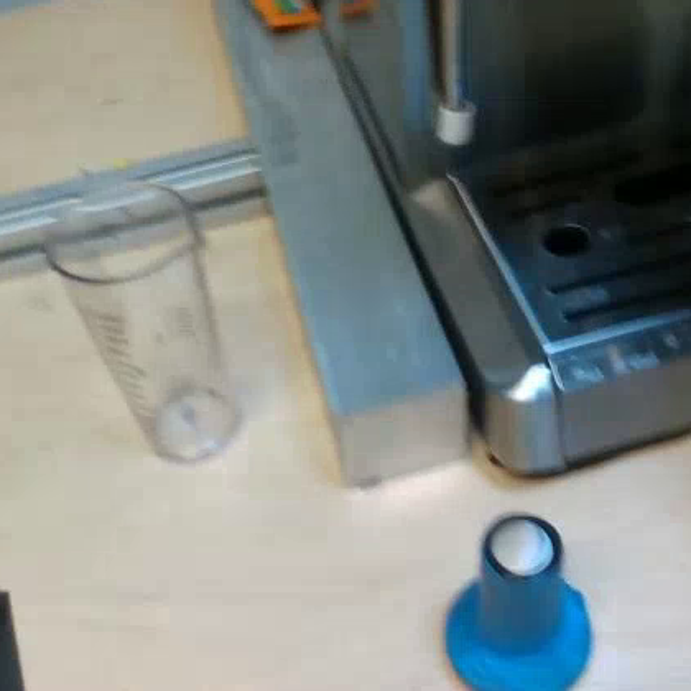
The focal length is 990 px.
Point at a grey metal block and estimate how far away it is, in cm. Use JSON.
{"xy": [361, 296], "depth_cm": 40.2}
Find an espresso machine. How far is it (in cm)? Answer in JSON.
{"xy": [657, 280], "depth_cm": 37.9}
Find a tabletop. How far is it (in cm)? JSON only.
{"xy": [180, 609], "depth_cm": 37.8}
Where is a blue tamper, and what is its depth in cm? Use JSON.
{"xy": [517, 612], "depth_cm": 30.9}
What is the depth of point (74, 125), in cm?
59.0
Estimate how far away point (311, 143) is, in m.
0.468
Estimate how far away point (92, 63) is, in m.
0.630
